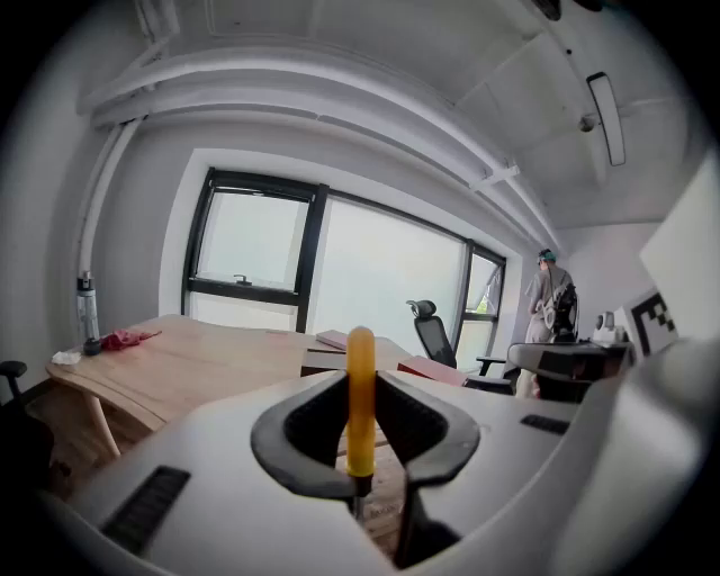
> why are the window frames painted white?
the window frames are actually black, not white.
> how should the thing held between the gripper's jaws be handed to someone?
handle first, with the tip pointed away from them
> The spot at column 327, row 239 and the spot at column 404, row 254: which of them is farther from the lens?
The spot at column 404, row 254.
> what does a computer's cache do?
it keeps often-used data close at hand so it can be fetched faster.
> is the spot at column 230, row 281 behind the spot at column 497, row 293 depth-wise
No.
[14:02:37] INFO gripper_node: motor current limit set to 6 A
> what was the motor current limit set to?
it was set to 6 A.
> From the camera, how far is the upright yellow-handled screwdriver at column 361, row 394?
Around 0.3 ft.
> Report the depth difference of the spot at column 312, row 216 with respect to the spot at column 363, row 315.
Around -0.9 ft.
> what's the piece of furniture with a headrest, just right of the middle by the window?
an office chair
